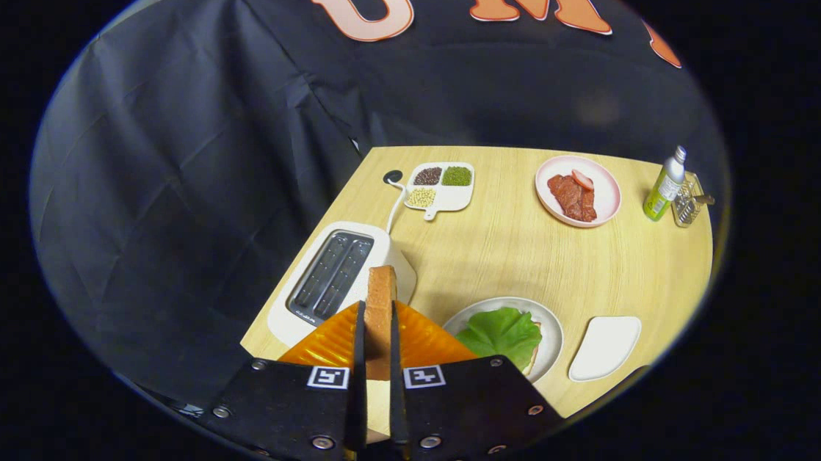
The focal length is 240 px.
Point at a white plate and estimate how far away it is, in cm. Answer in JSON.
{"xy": [454, 195], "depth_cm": 50.3}
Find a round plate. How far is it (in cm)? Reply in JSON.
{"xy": [552, 335], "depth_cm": 22.9}
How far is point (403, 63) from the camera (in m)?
0.598
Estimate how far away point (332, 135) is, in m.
0.951
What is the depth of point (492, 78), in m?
0.494
